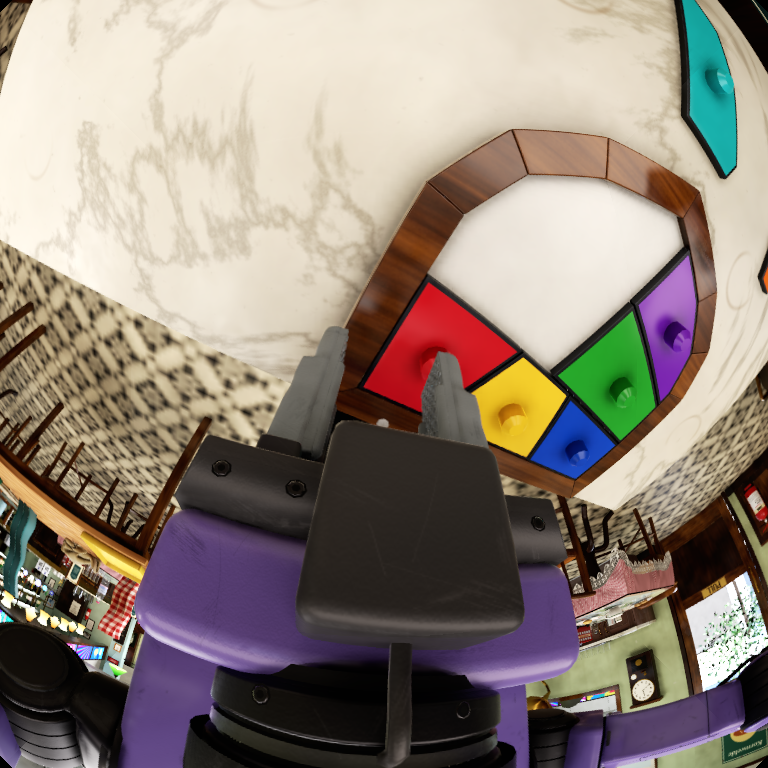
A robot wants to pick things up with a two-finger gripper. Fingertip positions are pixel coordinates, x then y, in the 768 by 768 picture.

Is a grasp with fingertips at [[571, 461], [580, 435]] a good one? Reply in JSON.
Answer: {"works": true}

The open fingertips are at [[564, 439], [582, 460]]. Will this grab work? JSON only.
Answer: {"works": true}

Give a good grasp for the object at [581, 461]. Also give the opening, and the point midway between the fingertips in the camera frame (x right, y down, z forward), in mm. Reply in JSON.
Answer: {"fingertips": [[564, 470], [585, 425]], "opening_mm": 63, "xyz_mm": [180, 62, 262]}

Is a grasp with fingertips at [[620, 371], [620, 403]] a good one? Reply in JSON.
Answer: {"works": true}

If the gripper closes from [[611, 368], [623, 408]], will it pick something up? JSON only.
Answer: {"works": true}

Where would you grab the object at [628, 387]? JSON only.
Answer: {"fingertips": [[593, 402], [645, 375]]}

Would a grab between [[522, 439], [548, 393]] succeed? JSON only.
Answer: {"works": false, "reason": "misses"}

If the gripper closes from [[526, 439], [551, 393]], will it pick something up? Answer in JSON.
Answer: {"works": false, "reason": "misses"}

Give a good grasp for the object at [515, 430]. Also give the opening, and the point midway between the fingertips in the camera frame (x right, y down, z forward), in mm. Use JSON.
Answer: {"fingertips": [[486, 424], [536, 404]], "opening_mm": 43, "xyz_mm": [100, 24, 239]}

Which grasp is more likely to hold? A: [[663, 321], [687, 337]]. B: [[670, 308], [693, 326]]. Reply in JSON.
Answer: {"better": "A", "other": "slips"}

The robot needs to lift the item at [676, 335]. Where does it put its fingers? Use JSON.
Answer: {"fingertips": [[663, 367], [682, 300]]}

